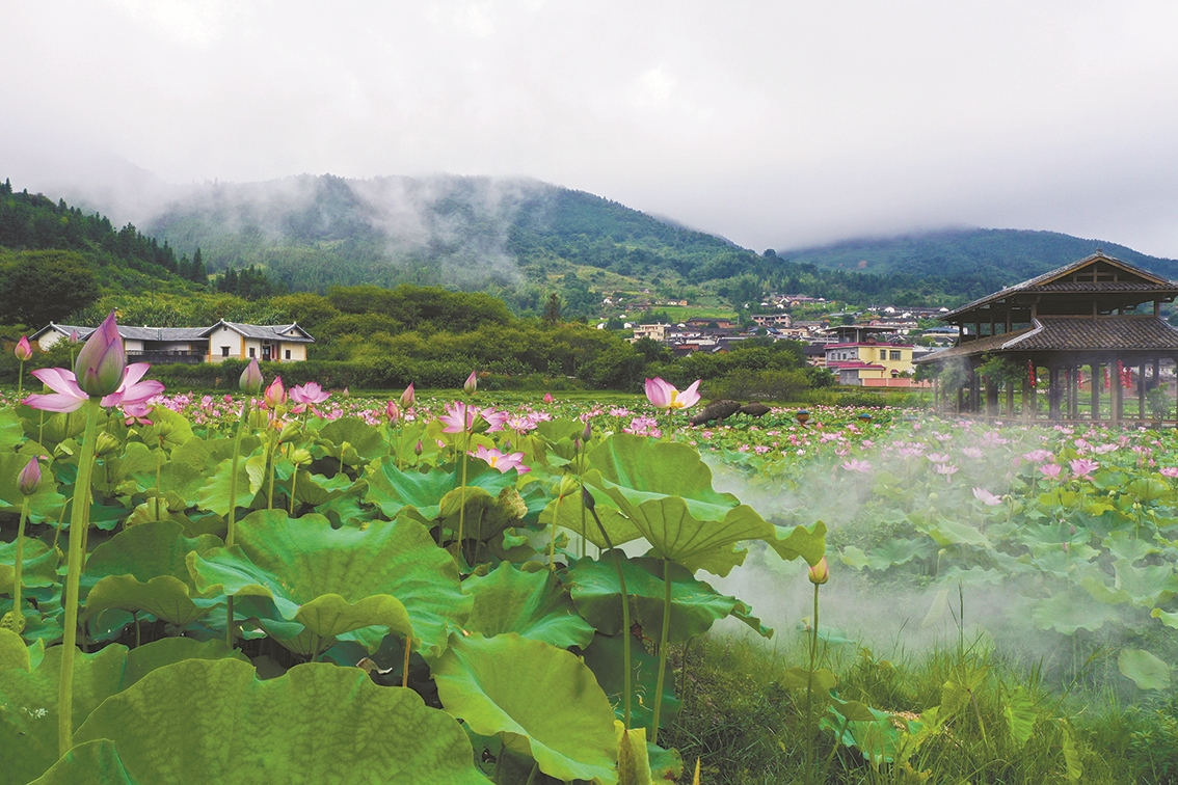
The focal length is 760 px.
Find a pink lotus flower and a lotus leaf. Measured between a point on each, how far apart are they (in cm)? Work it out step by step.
Pink lotus flower: pixel (79, 397), depth: about 99.9 cm
Lotus leaf: pixel (342, 575), depth: about 141.0 cm
Difference in the image plane: about 39.6 cm
Depth difference = 141.0 - 99.9 = 41.1 cm
Straight-line distance = sqrt(difference in the image plane^2 + depth difference^2) = sqrt(39.6^2 + 41.1^2) = 57.1 cm
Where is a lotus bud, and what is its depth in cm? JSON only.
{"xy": [102, 360], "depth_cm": 92.2}
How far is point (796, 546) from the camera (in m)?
1.404
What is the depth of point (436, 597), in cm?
138.0
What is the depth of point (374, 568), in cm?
141.1
